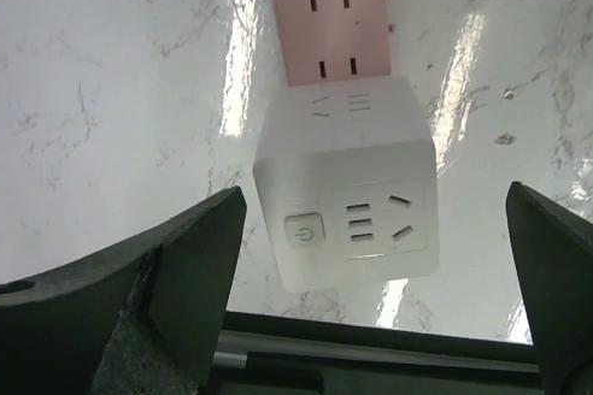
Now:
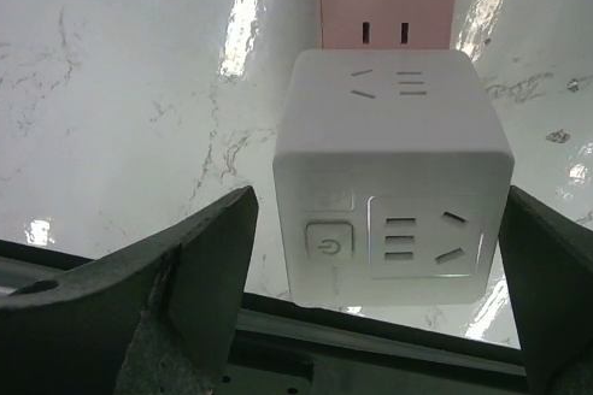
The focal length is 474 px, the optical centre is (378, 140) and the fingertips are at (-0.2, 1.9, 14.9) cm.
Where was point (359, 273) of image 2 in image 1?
[333, 256]
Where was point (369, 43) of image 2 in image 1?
[326, 78]
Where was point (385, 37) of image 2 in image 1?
[338, 71]
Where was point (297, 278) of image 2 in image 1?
[284, 269]
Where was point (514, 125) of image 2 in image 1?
[465, 135]
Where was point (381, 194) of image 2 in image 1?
[339, 186]
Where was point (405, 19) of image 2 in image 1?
[352, 55]
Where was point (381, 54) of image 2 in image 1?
[336, 84]
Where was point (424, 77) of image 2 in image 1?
[370, 97]
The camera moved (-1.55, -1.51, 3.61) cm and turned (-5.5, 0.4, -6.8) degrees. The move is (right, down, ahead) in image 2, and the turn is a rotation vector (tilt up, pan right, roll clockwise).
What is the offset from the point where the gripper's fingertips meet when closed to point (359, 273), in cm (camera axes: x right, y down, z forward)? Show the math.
Same point in image 1: (333, 256)
Lens distortion: small
Corrected for the turn = (333, 256) rotated by (5.5, -0.4, 6.8) degrees = (320, 203)
Disparity in y = 203 - 273 = -70 px
Pixels from centre = 203 - 140 = 63 px
Depth = (focal length * move down - pixels from centre * move ahead) / disparity = (474 * (-1.51) - 63 * 3.61) / (-70) = (-715.74 - 227.43) / (-70) = -943.17 / (-70) = 13.5 cm
Right of the camera = (x - centre x) * depth / focal length = (359 - 378) * 13.5 / 474 = -0.5 cm
Down from the camera = (y - centre y) * depth / focal length = (273 - 140) * 13.5 / 474 = 3.8 cm
Offset = (right, down, depth) - fingertips = (-0.5, 3.8, 13.5) - (-0.2, 1.9, 14.9) = (-0.3, 1.9, -1.4) cm
Between the fingers? yes
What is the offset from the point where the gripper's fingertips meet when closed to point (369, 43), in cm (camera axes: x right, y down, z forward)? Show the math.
Same point in image 1: (326, 78)
Lens distortion: small
Corrected for the turn = (326, 78) rotated by (5.5, -0.4, 6.8) degrees = (332, 25)
Disparity in x = 332 - 369 = -37 px
Pixels from centre = 332 - 378 = -46 px
Depth = (focal length * move right - pixels from centre * move ahead) / disparity = (474 * (-1.55) - (-46) * 3.61) / (-37) = (-734.7 - (-166.06)) / (-37) = -568.64 / (-37) = 15.4 cm
Right of the camera = (x - centre x) * depth / focal length = (369 - 378) * 15.4 / 474 = -0.3 cm
Down from the camera = (y - centre y) * depth / focal length = (43 - 140) * 15.4 / 474 = -3.2 cm
Offset = (right, down, depth) - fingertips = (-0.3, -3.2, 15.4) - (-0.2, 1.9, 14.9) = (-0.1, -5.1, 0.5) cm
Between the fingers? no
